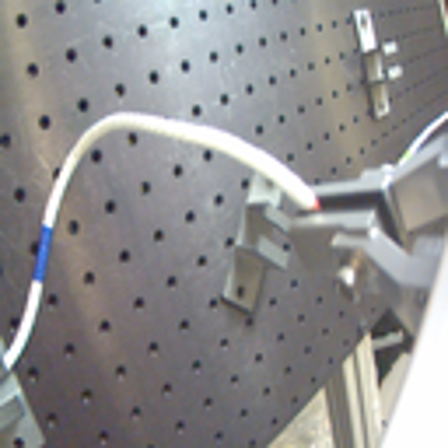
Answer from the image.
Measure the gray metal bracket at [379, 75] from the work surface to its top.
0.030 meters
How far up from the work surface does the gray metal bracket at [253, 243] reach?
0.029 meters
